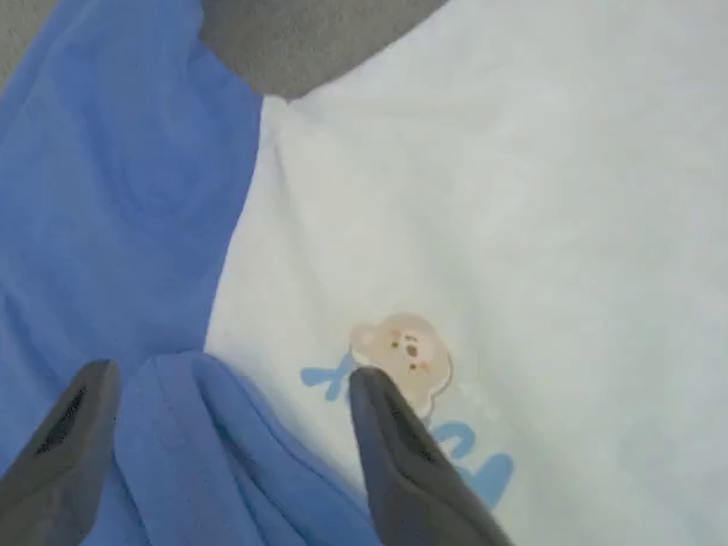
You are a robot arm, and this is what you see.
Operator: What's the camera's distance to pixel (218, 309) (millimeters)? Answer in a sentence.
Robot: Looking through the camera, pixel (218, 309) is about 151 mm away.
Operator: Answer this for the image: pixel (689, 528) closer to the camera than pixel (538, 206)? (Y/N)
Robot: Y
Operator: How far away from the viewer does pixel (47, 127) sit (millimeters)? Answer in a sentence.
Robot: The z-distance from the camera to pixel (47, 127) is 159 mm.
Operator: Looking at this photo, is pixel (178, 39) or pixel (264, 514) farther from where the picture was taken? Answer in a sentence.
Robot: Checking pixel (178, 39) against pixel (264, 514), the farther from the camera turns out to be pixel (178, 39).
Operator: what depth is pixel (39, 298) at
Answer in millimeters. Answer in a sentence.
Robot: Pixel (39, 298) is at a depth of 150 mm.
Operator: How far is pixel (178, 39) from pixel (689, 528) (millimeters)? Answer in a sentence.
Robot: From pixel (178, 39) to pixel (689, 528) it is 171 mm.
